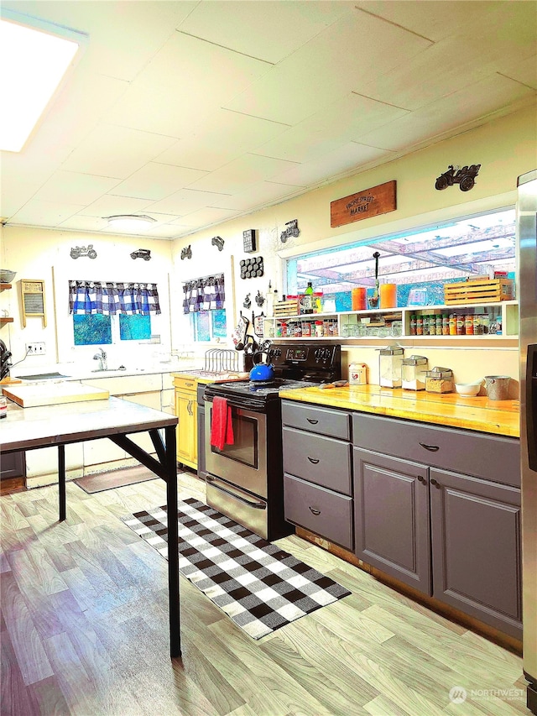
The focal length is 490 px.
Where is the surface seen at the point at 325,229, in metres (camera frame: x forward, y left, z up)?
(3.81, -0.45, 1.00)

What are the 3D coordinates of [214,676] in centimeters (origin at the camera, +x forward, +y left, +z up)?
(196, 22, -127)

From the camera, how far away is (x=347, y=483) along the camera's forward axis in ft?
9.02

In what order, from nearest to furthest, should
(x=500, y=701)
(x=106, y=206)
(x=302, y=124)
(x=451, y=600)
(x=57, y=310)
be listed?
(x=500, y=701) → (x=451, y=600) → (x=302, y=124) → (x=106, y=206) → (x=57, y=310)

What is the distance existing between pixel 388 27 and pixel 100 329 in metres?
4.49

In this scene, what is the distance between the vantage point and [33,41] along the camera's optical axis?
5.96 feet

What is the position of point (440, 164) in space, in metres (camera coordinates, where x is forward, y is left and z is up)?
(2.96, -1.04, 1.17)

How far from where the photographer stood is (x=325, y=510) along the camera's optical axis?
2.89 m

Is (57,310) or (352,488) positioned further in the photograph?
(57,310)

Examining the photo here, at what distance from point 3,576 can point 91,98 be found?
102 inches

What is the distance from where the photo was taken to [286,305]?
399 cm

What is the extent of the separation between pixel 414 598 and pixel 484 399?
1.10m

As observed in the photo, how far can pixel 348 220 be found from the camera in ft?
11.8

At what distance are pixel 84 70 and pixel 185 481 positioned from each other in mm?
3368

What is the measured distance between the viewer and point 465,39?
6.35 feet

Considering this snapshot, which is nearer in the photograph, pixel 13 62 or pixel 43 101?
pixel 13 62

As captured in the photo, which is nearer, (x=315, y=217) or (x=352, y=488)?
(x=352, y=488)

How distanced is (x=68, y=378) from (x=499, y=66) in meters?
4.19

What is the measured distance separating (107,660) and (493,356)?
2.41 meters

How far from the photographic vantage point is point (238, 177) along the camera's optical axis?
358 centimetres

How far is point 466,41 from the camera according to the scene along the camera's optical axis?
1946mm

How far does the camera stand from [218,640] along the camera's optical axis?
7.18ft

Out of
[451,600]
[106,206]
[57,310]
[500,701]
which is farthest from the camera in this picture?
[57,310]
